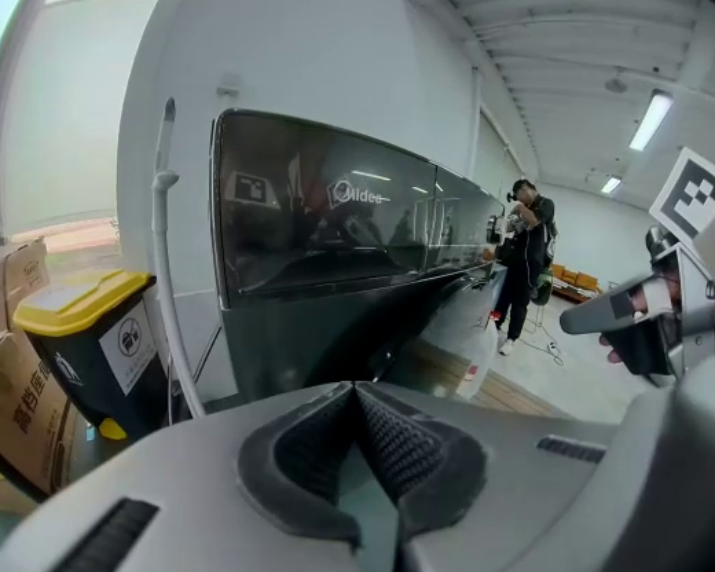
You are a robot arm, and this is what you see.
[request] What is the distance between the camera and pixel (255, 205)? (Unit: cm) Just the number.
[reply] 11.8
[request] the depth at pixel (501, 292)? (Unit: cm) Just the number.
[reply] 175.1
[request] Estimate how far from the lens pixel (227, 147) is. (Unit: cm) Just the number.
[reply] 9.7
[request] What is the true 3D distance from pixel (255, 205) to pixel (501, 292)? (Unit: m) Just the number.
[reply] 2.169
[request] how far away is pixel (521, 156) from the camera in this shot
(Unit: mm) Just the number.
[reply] 2861
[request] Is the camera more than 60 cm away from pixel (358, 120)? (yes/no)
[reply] Yes.
